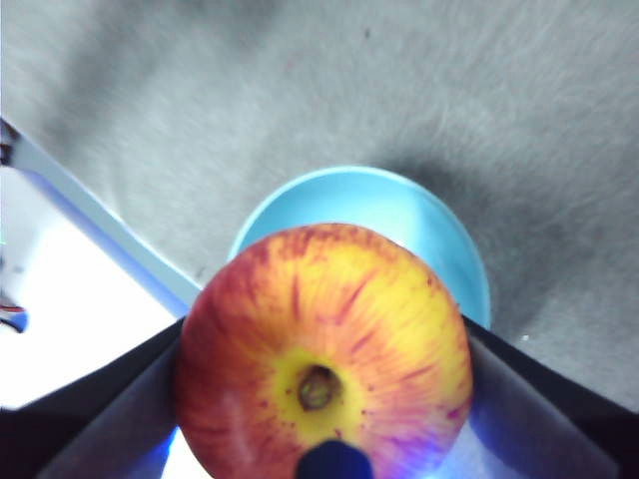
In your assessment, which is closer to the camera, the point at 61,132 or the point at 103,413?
the point at 103,413

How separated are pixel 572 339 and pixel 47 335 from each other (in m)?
0.34

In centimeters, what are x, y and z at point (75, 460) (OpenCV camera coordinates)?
(-4.1, 3.6, 7.3)

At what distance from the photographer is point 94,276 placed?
31.8 centimetres

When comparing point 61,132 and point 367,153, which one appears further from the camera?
point 61,132

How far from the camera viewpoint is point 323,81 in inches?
10.35

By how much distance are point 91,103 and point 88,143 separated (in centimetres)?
2.9

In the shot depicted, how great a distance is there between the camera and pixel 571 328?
0.21 metres

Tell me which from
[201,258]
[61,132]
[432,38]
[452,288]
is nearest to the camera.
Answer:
[452,288]

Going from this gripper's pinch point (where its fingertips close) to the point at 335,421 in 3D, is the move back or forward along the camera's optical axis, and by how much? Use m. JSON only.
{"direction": "back", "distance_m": 0.043}

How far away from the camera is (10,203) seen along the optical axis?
34.9 cm

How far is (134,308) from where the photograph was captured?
306 mm

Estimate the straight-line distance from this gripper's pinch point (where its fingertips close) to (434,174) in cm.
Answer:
13.3

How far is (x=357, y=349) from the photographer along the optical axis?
9.0 centimetres

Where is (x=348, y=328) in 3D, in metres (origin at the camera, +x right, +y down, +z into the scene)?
(0.004, 0.018, 0.090)

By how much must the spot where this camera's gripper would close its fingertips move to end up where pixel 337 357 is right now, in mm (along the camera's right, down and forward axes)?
(2, -2, -43)

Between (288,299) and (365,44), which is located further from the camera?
(365,44)

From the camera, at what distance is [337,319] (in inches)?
3.54

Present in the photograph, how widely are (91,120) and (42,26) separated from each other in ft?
0.32

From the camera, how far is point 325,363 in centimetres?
9.1

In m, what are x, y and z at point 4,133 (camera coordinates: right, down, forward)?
(-0.254, -0.083, 0.355)

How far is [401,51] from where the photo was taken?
248 millimetres

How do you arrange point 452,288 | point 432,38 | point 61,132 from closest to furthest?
1. point 452,288
2. point 432,38
3. point 61,132

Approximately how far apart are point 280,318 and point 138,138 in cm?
26.1

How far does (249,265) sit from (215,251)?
0.19 metres

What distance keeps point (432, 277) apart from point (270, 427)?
0.05m

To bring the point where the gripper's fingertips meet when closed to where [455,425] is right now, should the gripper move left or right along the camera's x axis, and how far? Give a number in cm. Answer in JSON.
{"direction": "right", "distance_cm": 2.7}
